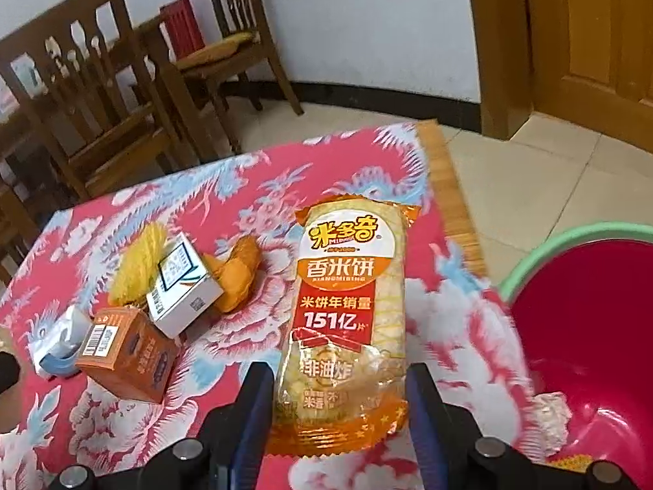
Please work out how wide the orange rice-cracker packet is.
Options: 6 cm | 4 cm
4 cm
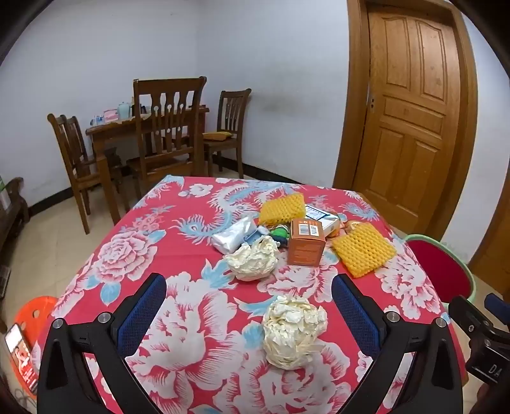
Please work out how wide the orange cardboard box is.
Options: 1 cm | 2 cm | 10 cm | 5 cm
5 cm
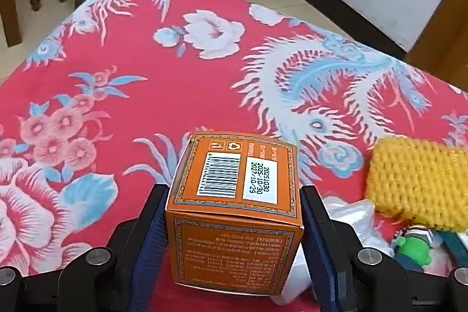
Please work out how wide the orange carton is.
Options: 3 cm | 4 cm
4 cm
